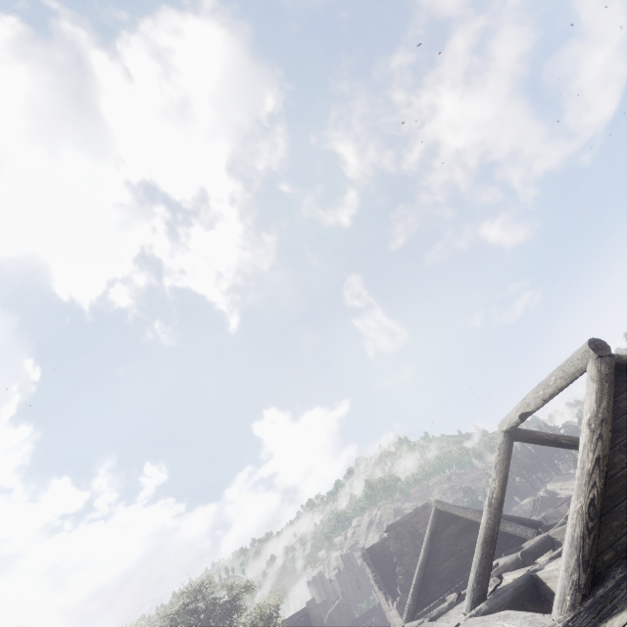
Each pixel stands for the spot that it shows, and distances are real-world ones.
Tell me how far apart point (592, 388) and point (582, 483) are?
6.71 feet

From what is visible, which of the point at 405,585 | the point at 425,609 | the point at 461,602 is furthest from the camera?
the point at 405,585

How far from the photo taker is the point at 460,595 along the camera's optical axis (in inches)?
440

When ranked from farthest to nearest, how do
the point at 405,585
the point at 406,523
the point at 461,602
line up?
the point at 406,523 → the point at 405,585 → the point at 461,602

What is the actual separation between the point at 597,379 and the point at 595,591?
3.70 m

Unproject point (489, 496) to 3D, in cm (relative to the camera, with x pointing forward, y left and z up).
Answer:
(922, -517, -537)

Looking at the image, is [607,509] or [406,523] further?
[406,523]

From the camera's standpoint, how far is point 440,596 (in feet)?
47.9

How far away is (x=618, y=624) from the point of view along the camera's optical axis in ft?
12.5

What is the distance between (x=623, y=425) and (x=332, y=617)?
322 ft

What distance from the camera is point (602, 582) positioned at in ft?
14.4

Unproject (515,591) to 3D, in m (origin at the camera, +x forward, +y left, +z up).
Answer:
(7.52, -4.85, -6.66)

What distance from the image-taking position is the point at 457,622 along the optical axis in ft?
25.3

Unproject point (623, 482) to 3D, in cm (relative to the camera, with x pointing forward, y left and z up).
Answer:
(526, -520, -284)

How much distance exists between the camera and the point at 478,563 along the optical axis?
8109 mm

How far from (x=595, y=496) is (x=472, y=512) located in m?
13.1

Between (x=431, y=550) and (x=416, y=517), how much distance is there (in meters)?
9.75

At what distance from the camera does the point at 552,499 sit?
78.0 m

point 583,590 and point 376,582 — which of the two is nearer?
point 583,590

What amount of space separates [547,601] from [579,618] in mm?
5183

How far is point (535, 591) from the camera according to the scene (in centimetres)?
752

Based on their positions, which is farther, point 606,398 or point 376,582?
point 376,582

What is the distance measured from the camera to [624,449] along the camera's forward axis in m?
5.62
